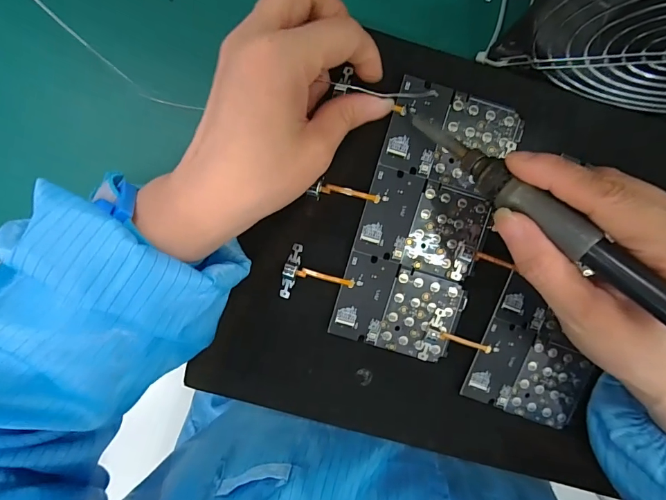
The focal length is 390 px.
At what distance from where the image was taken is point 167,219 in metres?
0.184

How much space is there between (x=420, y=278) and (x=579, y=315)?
94mm

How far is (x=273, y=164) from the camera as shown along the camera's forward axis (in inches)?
7.06

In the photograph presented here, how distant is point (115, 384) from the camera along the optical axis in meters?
0.209

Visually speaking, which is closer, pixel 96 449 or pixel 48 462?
pixel 48 462

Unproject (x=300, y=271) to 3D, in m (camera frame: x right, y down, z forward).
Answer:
(-0.021, 0.014, 0.249)

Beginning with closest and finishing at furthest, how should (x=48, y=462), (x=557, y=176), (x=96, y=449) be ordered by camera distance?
(x=557, y=176), (x=48, y=462), (x=96, y=449)

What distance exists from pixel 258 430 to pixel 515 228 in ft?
0.709

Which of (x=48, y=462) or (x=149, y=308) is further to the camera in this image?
(x=48, y=462)

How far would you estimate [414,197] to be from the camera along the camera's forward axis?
0.799 ft

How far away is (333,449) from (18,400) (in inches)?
6.76

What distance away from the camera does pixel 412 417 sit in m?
0.271

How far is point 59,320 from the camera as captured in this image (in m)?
0.177

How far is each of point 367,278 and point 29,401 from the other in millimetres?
195

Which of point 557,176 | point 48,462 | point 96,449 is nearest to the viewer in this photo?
point 557,176

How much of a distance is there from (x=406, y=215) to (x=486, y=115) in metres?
0.078

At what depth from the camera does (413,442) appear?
10.61 inches

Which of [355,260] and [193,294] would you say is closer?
[193,294]

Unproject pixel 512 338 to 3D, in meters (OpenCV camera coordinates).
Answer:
(0.118, 0.058, 0.255)

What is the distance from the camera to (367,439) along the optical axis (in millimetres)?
260

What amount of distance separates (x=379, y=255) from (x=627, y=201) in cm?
13.0

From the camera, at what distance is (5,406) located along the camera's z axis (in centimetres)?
19.4

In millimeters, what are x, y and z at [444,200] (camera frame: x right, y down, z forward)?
(70, -31, 244)
